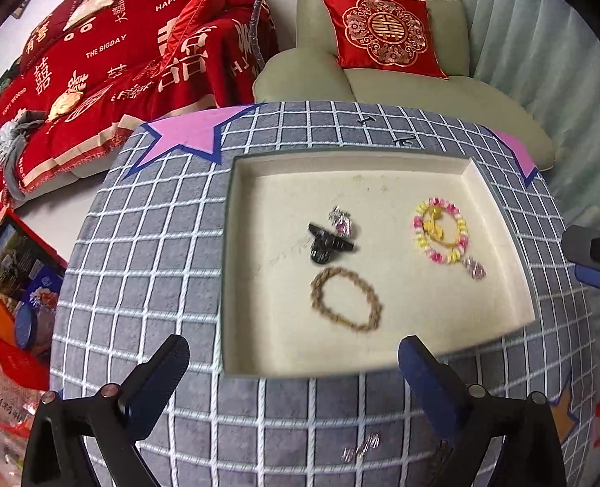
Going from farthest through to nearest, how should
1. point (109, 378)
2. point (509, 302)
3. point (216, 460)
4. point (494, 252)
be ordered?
point (494, 252) → point (509, 302) → point (109, 378) → point (216, 460)

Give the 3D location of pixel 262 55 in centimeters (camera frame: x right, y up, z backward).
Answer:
(-10.9, 59.0, -62.0)

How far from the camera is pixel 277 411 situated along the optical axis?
0.16m

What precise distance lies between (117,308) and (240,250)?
0.14 metres

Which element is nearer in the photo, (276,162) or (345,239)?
(345,239)

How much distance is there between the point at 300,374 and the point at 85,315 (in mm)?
240

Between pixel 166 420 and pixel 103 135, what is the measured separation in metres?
1.02

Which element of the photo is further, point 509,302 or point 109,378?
point 509,302

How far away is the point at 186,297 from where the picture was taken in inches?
8.23

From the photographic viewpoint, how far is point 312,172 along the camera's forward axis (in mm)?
273

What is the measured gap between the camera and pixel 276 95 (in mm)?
498

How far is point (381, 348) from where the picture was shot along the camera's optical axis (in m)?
0.18

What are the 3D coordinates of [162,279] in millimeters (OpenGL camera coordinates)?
(-133, -32, -218)

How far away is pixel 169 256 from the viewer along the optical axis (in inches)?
9.03

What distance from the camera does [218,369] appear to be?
0.18 m

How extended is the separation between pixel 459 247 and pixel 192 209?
281 mm

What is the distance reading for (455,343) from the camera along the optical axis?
18.0cm

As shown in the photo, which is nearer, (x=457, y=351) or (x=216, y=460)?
(x=216, y=460)

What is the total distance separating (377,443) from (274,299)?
0.15 meters

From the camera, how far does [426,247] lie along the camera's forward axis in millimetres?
220

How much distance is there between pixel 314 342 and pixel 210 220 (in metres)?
0.16

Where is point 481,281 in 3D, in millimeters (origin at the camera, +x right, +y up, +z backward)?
(186, -35, -208)

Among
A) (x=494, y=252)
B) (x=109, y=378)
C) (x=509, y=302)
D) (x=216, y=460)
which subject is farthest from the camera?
(x=494, y=252)
